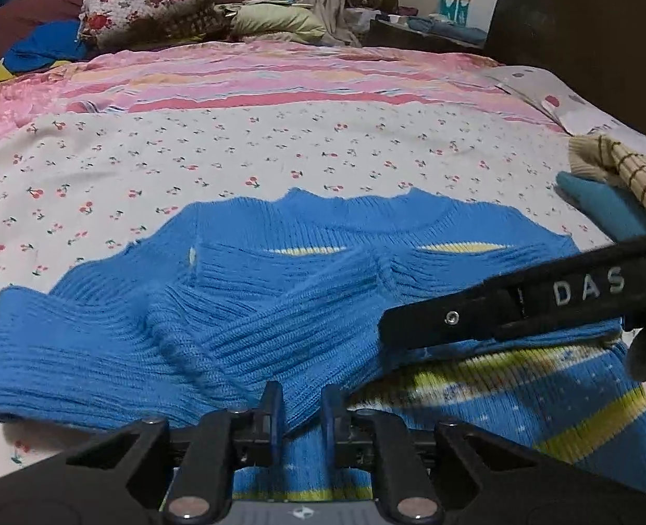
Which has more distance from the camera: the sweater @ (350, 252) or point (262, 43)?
Looks like point (262, 43).
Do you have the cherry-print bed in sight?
Yes.
